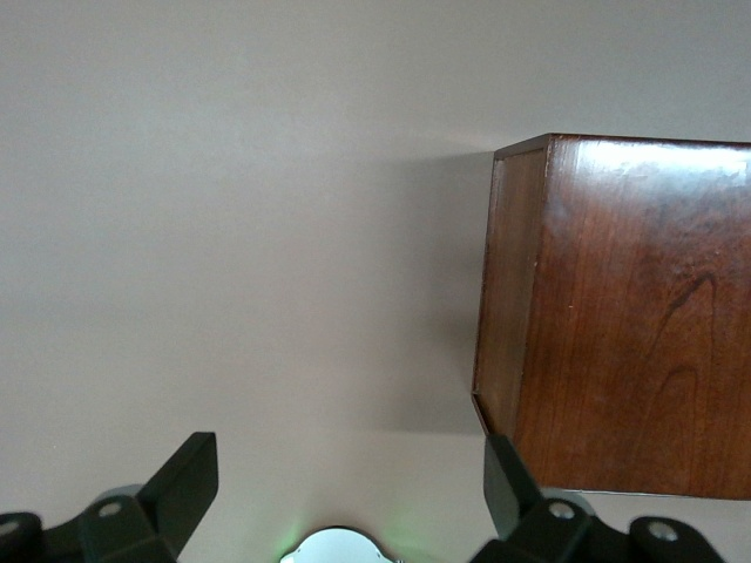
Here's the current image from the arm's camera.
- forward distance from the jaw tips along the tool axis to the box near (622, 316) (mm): 254
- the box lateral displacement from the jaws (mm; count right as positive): 234
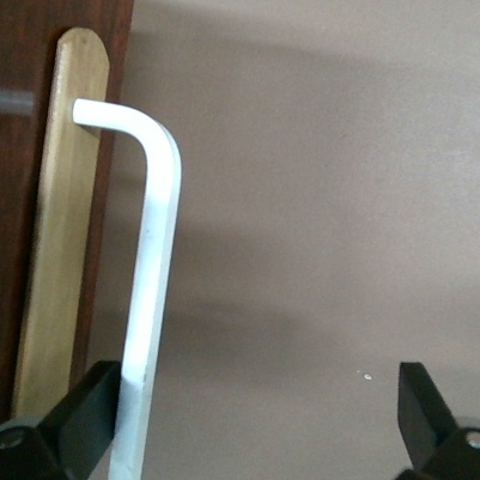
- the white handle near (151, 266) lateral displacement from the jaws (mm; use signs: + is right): -30
